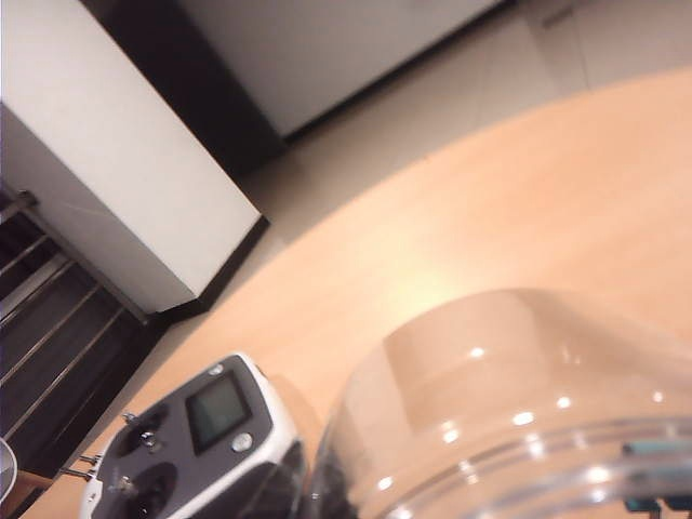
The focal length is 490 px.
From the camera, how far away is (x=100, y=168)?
2.975m

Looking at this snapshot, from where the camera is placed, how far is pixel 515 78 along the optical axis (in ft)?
10.441

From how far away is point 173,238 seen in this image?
3.263 m

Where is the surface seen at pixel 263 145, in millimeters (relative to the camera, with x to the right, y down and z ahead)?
(-1122, -1412, 6004)

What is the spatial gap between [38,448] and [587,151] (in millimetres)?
3308

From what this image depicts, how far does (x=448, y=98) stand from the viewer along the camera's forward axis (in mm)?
3721

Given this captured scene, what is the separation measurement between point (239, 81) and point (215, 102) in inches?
16.14

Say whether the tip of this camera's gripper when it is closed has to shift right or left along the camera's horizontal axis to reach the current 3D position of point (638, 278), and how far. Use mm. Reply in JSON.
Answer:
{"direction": "right", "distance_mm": 175}

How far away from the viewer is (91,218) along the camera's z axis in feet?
10.033

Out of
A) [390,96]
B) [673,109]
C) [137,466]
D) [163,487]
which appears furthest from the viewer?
[390,96]

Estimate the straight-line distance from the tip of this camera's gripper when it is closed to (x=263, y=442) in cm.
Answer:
23.3

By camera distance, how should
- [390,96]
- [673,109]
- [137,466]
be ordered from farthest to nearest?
1. [390,96]
2. [673,109]
3. [137,466]

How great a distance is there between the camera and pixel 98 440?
22.71 inches

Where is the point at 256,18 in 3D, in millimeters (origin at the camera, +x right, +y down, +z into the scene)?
(-1023, -2521, 5139)

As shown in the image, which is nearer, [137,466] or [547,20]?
[137,466]

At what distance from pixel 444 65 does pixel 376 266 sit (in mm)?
4543

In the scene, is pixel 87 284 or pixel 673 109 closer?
pixel 673 109

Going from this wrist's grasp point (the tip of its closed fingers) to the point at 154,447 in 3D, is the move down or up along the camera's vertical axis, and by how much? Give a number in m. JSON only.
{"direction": "down", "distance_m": 0.098}

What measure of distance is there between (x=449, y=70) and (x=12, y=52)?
3218 mm

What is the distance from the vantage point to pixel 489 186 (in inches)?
19.06

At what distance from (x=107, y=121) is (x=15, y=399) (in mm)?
1726

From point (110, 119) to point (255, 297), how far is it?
3004mm

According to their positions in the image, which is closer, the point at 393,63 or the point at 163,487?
the point at 163,487

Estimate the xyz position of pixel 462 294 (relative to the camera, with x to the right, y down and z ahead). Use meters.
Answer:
(0.083, 0.026, 0.379)

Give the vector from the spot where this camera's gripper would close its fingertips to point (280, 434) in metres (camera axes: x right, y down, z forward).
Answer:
(-0.038, 0.073, 0.220)

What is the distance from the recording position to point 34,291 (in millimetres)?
3024

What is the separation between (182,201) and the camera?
11.133 feet
